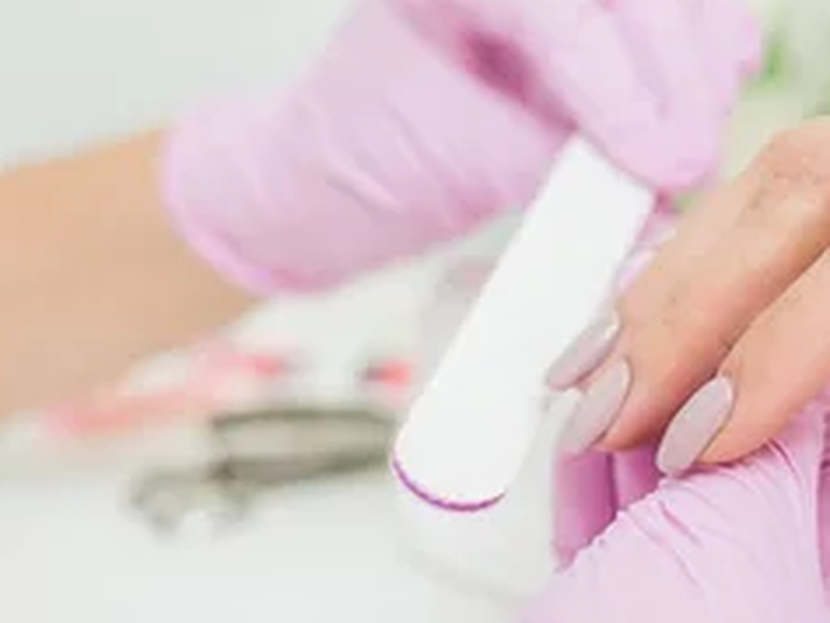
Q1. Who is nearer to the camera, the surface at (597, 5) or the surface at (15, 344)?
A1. The surface at (597, 5)

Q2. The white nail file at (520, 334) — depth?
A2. Around 54.9 centimetres

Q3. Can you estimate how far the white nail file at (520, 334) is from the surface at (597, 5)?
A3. Around 10.0 centimetres

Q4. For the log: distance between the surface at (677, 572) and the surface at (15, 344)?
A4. Around 28.4 centimetres

